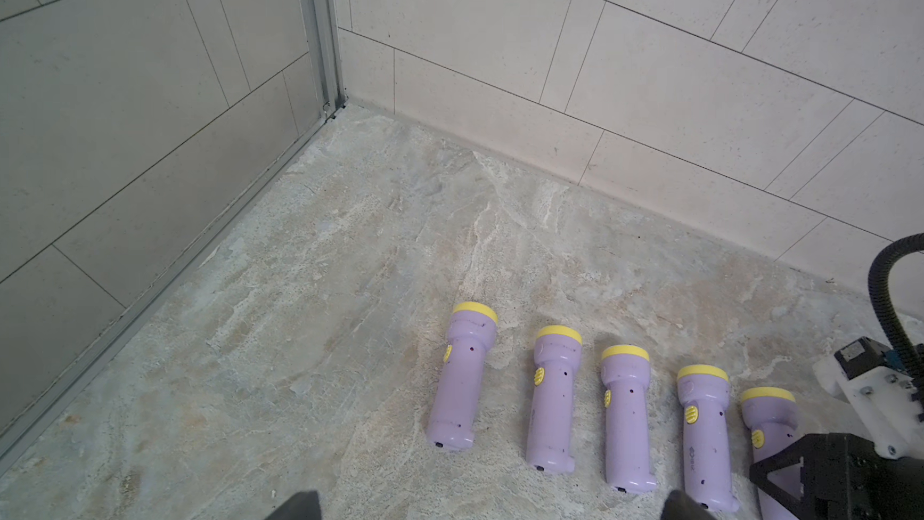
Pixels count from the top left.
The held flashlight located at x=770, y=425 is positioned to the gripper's right.
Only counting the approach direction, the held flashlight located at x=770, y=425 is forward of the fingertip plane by 19.7 cm.
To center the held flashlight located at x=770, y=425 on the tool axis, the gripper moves 27.4 cm to the right and 17.0 cm down.
